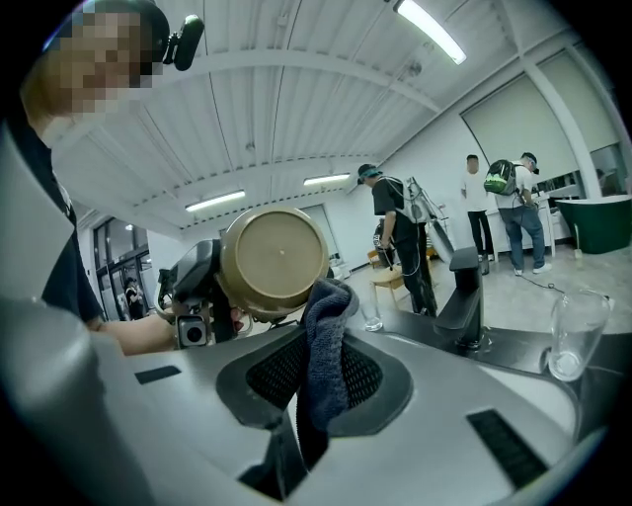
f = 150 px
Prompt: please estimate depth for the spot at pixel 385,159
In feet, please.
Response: 10.2

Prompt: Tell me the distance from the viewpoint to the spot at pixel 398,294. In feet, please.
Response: 6.9

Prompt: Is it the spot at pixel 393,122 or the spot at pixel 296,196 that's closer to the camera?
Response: spot at pixel 393,122

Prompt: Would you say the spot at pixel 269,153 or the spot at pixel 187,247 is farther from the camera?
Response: spot at pixel 187,247

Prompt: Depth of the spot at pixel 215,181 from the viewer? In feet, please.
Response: 7.1

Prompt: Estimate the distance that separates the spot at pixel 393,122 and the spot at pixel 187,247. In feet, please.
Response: 19.1

